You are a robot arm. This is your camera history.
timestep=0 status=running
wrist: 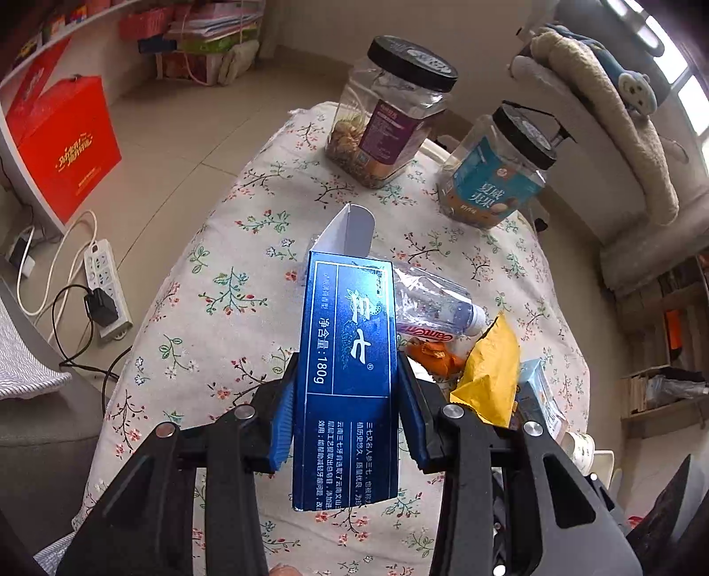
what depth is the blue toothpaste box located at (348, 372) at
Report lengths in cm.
10.0 cm
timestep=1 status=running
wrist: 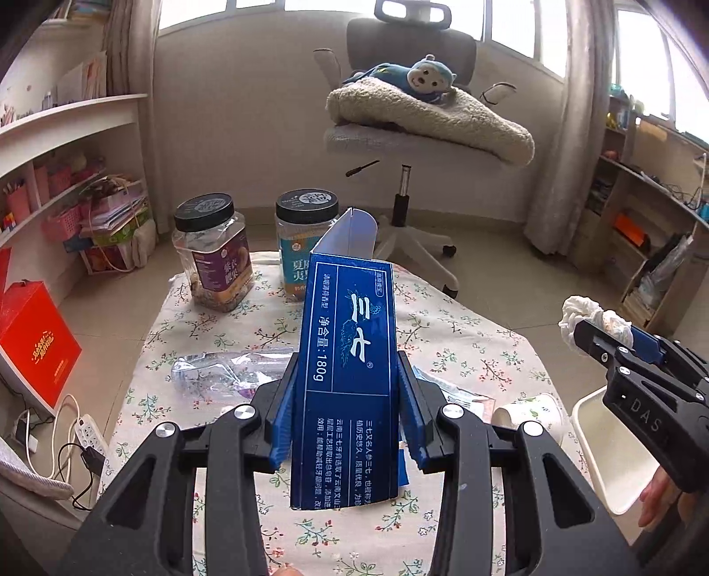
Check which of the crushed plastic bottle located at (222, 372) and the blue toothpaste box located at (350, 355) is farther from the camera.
the crushed plastic bottle
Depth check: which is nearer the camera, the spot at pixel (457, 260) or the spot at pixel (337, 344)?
the spot at pixel (337, 344)
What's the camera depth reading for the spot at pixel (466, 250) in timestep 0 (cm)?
31.8 cm
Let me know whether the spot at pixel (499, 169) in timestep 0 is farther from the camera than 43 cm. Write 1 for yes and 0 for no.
0
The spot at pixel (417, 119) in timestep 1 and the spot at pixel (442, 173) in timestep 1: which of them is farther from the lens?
the spot at pixel (442, 173) in timestep 1
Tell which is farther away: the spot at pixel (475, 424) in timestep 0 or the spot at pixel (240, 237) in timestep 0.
the spot at pixel (240, 237) in timestep 0
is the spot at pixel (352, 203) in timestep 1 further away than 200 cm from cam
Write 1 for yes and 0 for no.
0
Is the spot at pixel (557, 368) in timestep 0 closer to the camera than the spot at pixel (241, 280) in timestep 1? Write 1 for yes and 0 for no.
1
